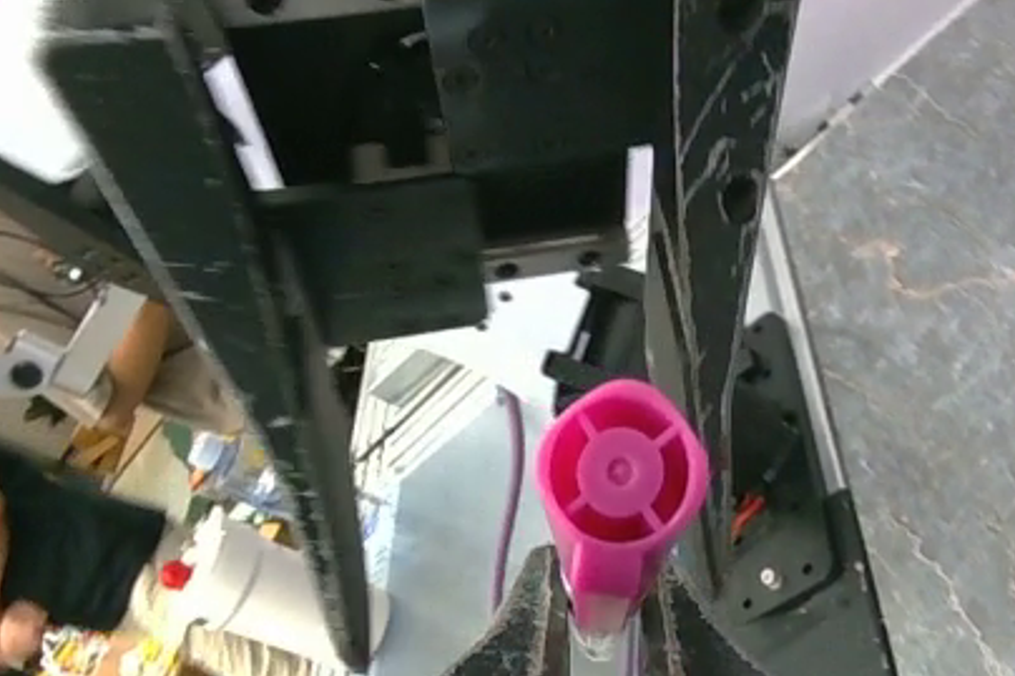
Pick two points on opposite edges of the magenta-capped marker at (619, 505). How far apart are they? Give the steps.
Actual size ≈ 1.3 cm
Opposite edges: (551, 523), (707, 483)
Size in pixels = √((707 − 551)² + (523 − 483)²) = 161 px
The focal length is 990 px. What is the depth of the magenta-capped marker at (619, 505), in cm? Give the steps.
Depth = focal length × actual size ÷ size in pixels = 990 × 1.3 ÷ 161 = 8.0 cm
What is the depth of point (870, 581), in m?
0.474
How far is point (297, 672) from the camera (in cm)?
91.1
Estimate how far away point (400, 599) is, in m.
0.850
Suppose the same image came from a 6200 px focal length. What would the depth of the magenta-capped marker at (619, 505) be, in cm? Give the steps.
Depth = focal length × actual size ÷ size in pixels = 6200 × 1.3 ÷ 161 = 50.1 cm
